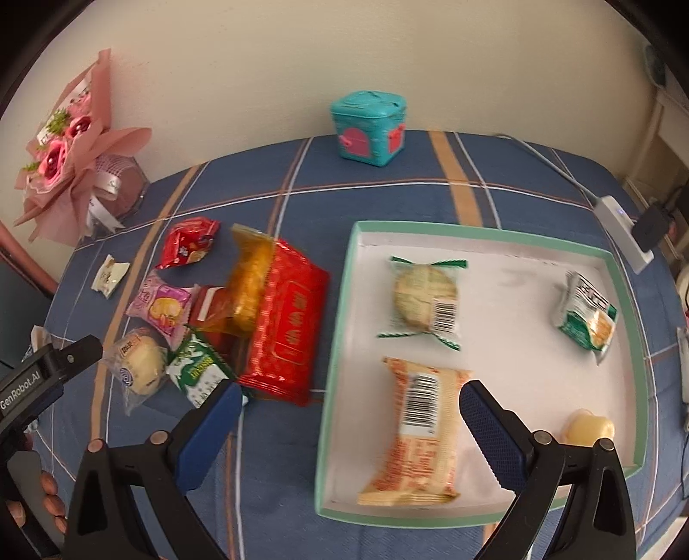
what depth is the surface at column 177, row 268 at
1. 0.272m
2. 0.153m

1.

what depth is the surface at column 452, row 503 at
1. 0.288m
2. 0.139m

2.

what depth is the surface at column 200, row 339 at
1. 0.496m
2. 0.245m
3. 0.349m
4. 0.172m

4.

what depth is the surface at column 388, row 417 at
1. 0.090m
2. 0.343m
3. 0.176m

3.

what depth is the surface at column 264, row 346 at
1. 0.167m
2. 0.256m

1.

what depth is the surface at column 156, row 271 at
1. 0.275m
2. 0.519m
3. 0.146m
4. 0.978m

1.

